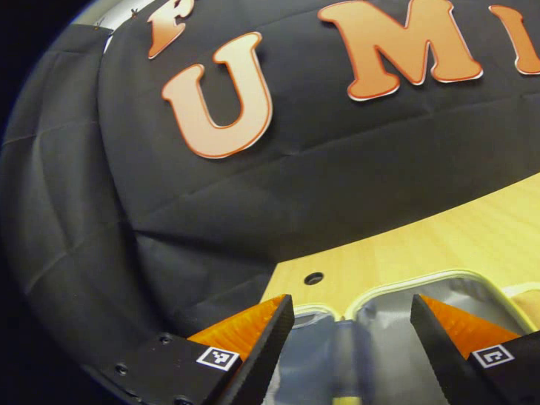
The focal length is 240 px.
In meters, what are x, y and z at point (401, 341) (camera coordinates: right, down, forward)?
(0.165, 0.235, 0.245)

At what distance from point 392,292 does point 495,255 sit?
9.42 inches

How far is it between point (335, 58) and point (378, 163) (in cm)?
31.2

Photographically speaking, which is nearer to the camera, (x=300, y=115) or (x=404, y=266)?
(x=404, y=266)

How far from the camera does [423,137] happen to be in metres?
0.457

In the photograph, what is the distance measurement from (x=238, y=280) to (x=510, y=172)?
0.973 m

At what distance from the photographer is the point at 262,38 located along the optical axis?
17.45 inches

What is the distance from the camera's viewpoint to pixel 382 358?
0.233 meters

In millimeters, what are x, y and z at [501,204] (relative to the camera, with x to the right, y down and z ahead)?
(595, 13, 393)

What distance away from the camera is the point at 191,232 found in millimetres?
719

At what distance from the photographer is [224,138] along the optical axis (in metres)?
0.575

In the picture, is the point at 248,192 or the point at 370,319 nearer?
the point at 370,319

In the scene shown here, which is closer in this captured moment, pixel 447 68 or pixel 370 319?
pixel 370 319

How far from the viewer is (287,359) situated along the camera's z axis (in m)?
0.293

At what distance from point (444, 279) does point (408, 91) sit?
0.468m

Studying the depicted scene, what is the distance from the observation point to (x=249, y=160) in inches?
23.05

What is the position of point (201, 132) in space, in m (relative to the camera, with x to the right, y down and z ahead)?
(-0.194, -0.200, 0.582)

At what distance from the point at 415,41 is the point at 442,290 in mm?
612

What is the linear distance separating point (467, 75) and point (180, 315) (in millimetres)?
1182

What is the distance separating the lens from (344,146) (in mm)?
519

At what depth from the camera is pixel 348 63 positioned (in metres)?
0.427
